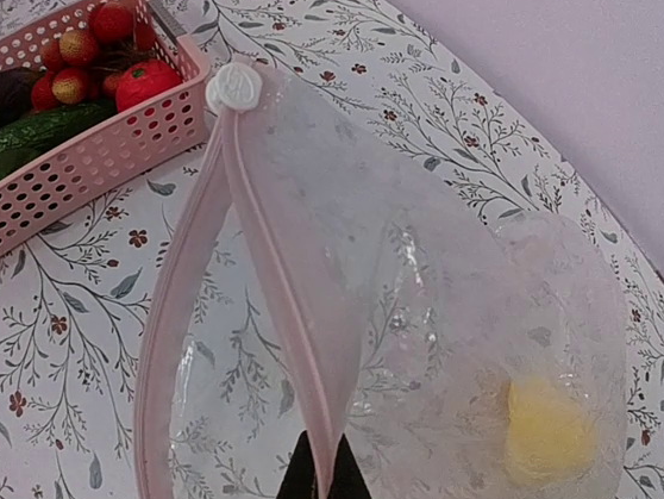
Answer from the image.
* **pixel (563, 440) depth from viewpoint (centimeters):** 26.4
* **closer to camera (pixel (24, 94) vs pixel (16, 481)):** pixel (16, 481)
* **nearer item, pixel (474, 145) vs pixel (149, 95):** pixel (149, 95)
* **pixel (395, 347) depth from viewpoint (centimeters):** 29.6
